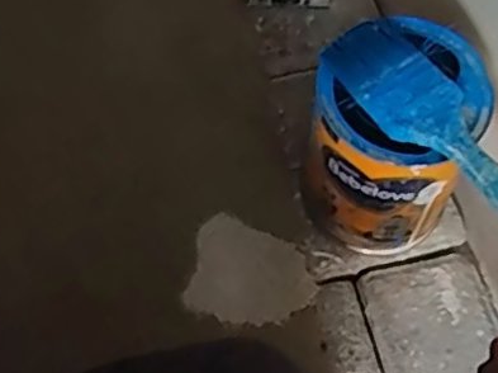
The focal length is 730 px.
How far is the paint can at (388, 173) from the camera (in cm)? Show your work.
Edge pixels: (394, 15), (394, 254)
True span ~ 19.2 cm
Span in pixels = 254 - 15 = 239 px
Distance from the camera = focal length * true span / span in pixels = 730 * 19.2 / 239 = 58.6 cm
